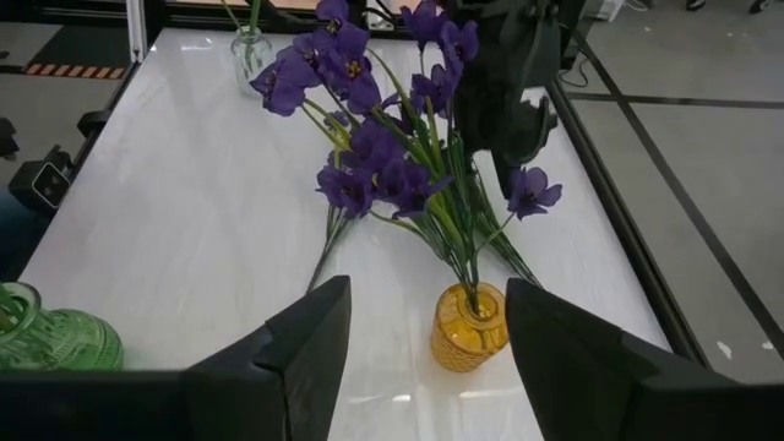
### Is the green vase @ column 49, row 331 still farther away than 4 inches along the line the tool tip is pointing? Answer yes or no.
yes

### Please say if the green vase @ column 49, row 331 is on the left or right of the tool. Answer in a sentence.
From the hand's current position, the green vase @ column 49, row 331 is to the left.

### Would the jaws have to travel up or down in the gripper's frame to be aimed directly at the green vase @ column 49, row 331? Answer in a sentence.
In the gripper's own frame, pointing straight at the green vase @ column 49, row 331 requires the gripper to move down.

